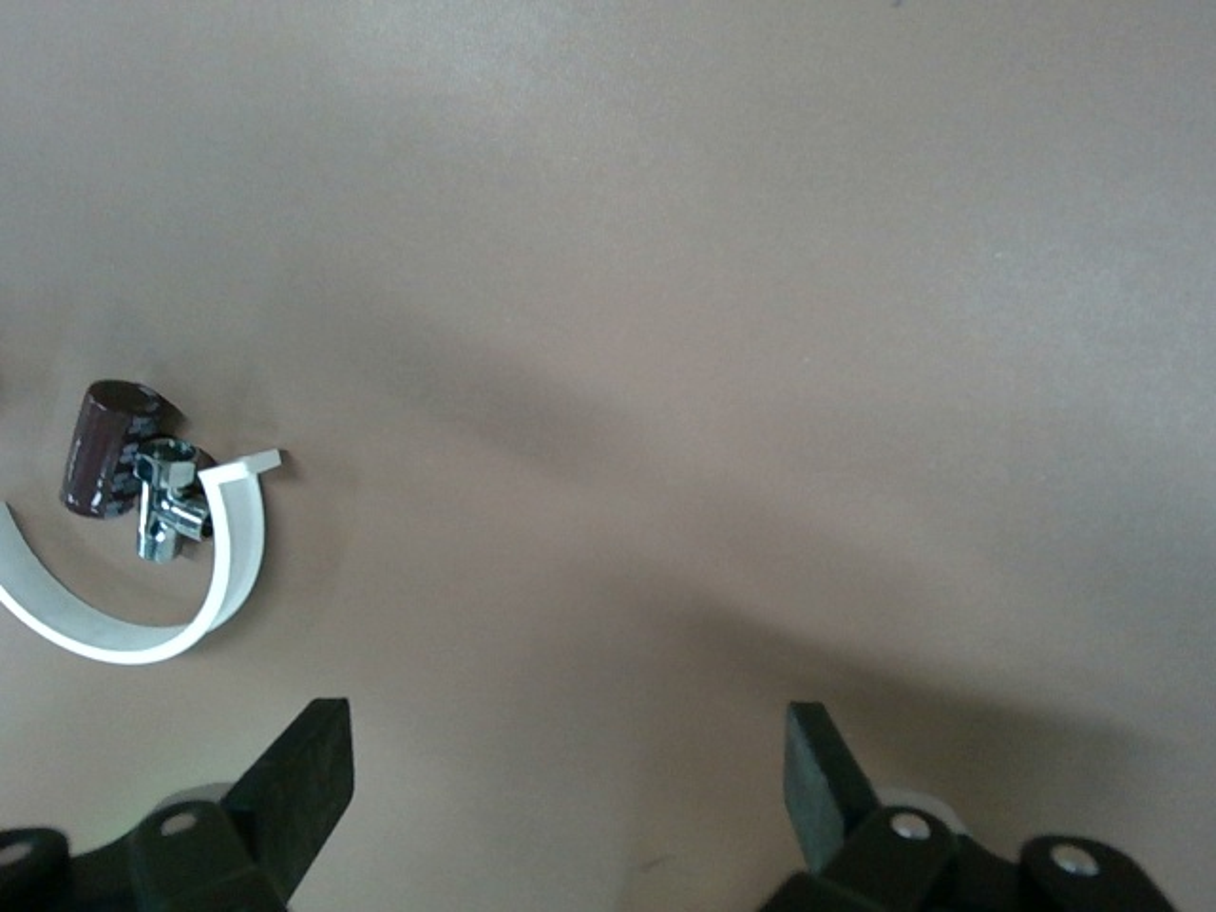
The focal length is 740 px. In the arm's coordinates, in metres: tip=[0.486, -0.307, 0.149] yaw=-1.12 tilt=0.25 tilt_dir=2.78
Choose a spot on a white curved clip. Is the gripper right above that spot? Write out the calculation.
White curved clip: at (35, 597)
Where the gripper would land: (656, 517)
Error right in the picture ≈ -0.322 m
Error up in the picture ≈ -0.054 m
Picture right, in the arm's axes = (cos(yaw), sin(yaw)) = (cos(-1.12), sin(-1.12)) = (0.436, -0.900)
Picture up, in the arm's axes = (-sin(yaw), cos(yaw)) = (0.900, 0.436)
Move = error right * picture right + error up * picture up = -0.322 * (0.436, -0.900) + (-0.054) * (0.900, 0.436) = (-0.189, 0.266) m
Target = tip + move = (0.486, -0.307) + (-0.189, 0.266) = (0.297, -0.041) m
Length of the move = sqrt((-0.189)^2 + 0.266^2) = 0.326 m
Lined up (within 0.02 m)? 0.326 >= 0.02, so no
